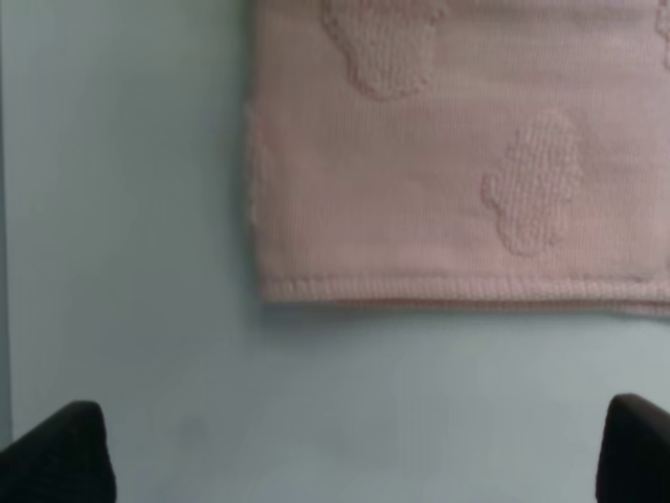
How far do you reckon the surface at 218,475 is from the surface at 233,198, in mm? 81mm.
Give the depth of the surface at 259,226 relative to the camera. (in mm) 174mm.
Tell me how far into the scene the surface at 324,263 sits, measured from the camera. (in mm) 172mm.
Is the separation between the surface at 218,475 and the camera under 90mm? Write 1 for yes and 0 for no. 0
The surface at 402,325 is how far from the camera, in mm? 182mm.
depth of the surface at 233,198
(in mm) 180mm.
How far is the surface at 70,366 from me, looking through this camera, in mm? 187mm.
